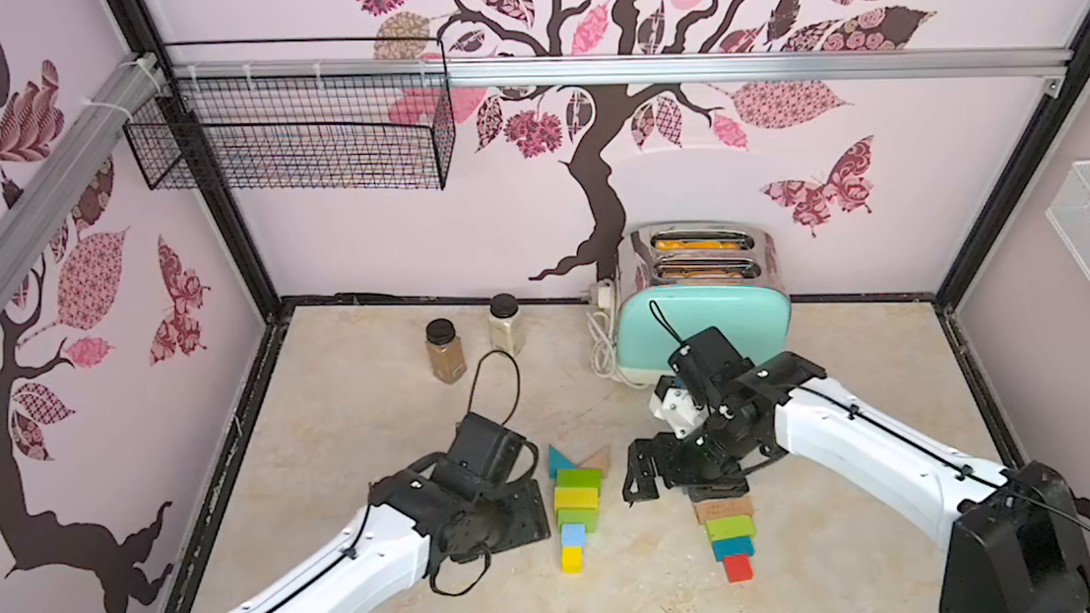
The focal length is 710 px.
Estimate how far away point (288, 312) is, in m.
1.251
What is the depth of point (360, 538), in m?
0.545
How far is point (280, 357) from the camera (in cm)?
117.8
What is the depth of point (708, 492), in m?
0.790
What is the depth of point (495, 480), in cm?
67.9
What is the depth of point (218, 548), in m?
0.966
